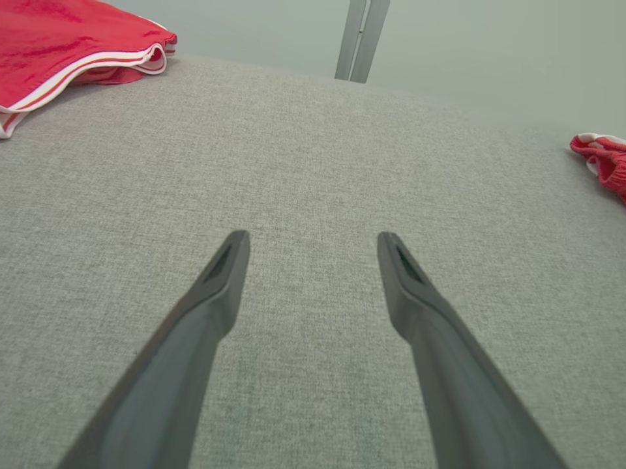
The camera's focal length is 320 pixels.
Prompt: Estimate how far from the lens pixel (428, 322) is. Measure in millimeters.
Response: About 73 millimeters from the camera.

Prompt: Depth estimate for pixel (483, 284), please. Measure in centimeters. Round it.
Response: Maybe 19 centimeters.

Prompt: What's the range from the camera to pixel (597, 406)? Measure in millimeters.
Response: The camera is 162 millimeters from pixel (597, 406).

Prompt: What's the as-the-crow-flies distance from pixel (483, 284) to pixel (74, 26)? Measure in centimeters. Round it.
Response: About 40 centimeters apart.

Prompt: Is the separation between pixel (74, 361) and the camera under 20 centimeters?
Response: yes

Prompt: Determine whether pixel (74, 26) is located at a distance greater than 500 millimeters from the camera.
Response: no

